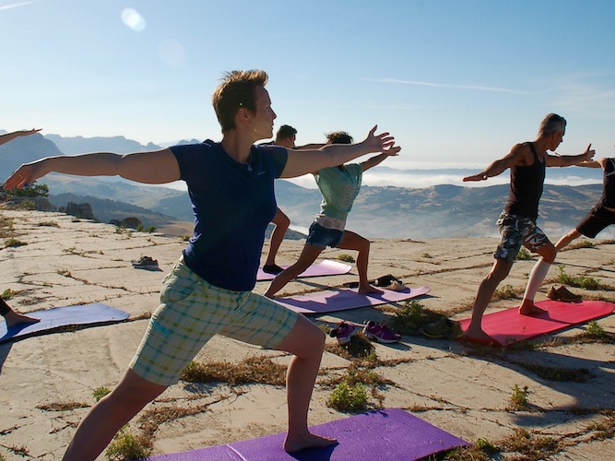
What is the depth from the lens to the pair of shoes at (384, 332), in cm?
529.7
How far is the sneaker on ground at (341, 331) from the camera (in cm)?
507.8
